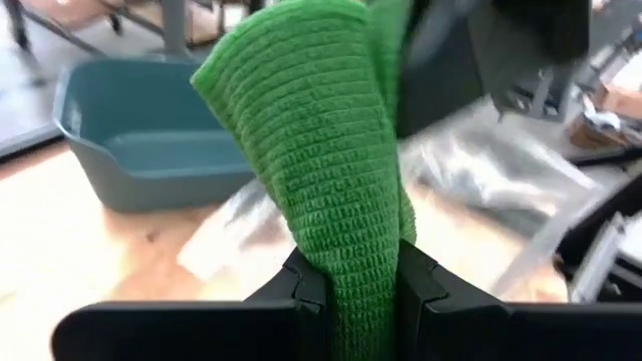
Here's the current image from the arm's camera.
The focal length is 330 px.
What is the distance between the camera and the spot at (496, 237)? Give it in centimeters.
=> 55.8 cm
Check whether the distance from the camera to the bright green knitted strip at (337, 181) is below 5 cm.
=> no
Farther one, the spot at (533, 57) or the spot at (415, 197)?
=> the spot at (415, 197)
Find the depth of the spot at (132, 294). Give it in centimeters.
=> 33.1 cm
